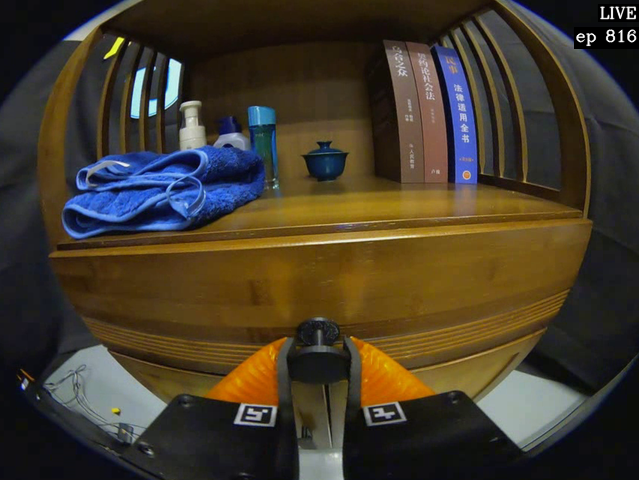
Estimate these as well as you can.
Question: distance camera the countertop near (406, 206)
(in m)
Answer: About 0.165 meters.

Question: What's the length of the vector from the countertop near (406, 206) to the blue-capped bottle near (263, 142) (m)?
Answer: Roughly 0.247 meters.

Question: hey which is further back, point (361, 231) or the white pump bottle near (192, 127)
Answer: The white pump bottle near (192, 127) is further.

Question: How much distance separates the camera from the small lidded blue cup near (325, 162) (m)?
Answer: The camera is 0.341 meters from the small lidded blue cup near (325, 162).

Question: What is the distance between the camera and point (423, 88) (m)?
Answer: Roughly 0.248 meters from the viewpoint.

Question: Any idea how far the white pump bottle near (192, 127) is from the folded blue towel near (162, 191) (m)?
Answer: Around 0.237 meters, point to point.

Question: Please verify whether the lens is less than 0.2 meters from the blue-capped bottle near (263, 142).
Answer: No.

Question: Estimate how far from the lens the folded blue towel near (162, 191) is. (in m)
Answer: I'd say 0.150 meters.

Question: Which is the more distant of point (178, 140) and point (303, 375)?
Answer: It's point (178, 140).

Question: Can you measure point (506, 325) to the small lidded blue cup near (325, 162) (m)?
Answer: Roughly 0.320 meters.

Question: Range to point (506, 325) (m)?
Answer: I'd estimate 0.143 meters.

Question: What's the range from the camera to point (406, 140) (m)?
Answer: Roughly 0.285 meters.

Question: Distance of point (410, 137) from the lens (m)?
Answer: It's roughly 0.283 meters from the lens.

